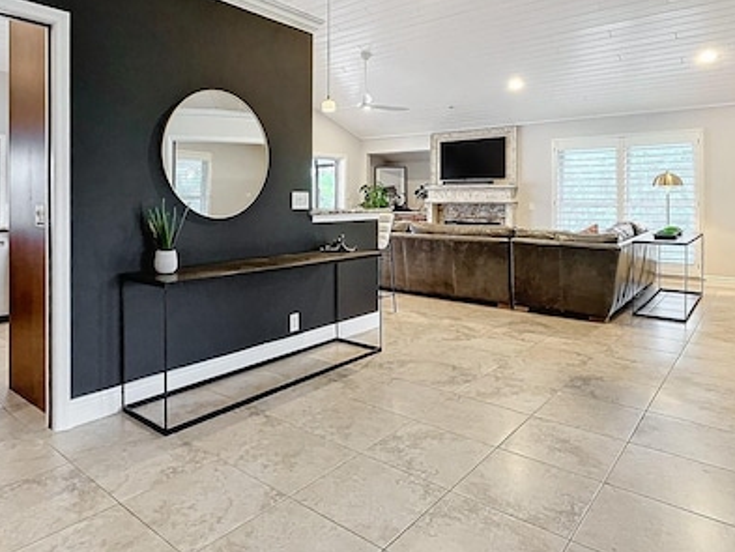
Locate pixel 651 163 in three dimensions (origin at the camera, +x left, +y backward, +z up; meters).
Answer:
(-4.09, -7.69, 1.66)

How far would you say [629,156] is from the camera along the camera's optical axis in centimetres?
784

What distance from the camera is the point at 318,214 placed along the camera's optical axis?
408cm

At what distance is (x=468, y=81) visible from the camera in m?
7.27

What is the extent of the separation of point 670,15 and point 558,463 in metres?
4.84

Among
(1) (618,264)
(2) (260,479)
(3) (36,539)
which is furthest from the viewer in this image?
(1) (618,264)

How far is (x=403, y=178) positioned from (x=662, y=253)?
5175mm

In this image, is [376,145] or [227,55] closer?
[227,55]

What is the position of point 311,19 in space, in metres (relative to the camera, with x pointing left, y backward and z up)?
(0.44, -3.82, 1.99)

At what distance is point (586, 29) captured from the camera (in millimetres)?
5565

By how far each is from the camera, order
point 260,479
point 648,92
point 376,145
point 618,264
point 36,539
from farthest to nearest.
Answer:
point 376,145
point 648,92
point 618,264
point 260,479
point 36,539

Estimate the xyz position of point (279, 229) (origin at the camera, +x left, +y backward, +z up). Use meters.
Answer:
(0.66, -3.81, 0.36)

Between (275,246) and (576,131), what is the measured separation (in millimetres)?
6264

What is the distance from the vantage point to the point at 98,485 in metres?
2.21

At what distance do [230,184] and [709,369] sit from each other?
3.55 metres

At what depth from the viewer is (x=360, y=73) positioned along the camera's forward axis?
24.4ft

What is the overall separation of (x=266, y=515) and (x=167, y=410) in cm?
117

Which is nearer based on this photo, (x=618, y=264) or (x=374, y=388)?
(x=374, y=388)

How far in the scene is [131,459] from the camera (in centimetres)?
243

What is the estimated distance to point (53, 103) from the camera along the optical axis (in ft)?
8.16

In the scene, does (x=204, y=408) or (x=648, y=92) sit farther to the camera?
(x=648, y=92)

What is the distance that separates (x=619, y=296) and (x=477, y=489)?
3.73 metres

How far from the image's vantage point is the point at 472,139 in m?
9.11
